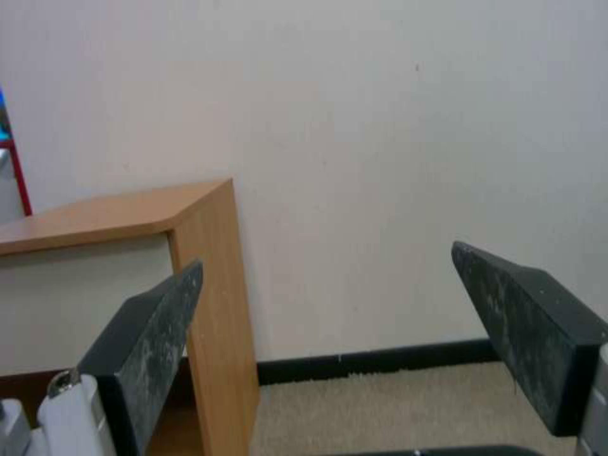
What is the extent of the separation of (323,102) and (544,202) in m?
0.561

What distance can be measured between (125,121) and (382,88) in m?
0.608

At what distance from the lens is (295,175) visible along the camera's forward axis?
0.747 meters

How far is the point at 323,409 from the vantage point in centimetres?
76.5

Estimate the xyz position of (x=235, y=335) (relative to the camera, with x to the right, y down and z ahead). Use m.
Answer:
(-0.148, 0.171, 0.660)

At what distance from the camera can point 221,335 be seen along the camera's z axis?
1.907 ft

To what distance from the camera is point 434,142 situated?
2.367 ft

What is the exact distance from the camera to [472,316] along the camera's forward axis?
80.8 centimetres

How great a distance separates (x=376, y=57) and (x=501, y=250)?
0.472 meters

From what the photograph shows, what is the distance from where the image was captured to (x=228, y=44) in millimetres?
695

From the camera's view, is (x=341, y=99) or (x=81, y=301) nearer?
(x=81, y=301)

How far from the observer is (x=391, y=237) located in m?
0.770

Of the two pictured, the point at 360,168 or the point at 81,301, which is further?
the point at 360,168

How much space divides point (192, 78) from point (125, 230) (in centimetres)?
40.1

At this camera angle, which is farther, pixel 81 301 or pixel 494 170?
pixel 494 170

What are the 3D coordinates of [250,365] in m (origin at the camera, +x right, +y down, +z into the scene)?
(-0.132, 0.249, 0.753)

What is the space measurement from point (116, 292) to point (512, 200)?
83.9 cm

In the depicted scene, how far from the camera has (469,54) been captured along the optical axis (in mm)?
682

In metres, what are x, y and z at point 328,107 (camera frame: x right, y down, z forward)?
(0.054, -0.208, 0.714)

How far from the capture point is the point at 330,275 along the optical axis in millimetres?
796

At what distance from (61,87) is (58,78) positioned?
0.016 m
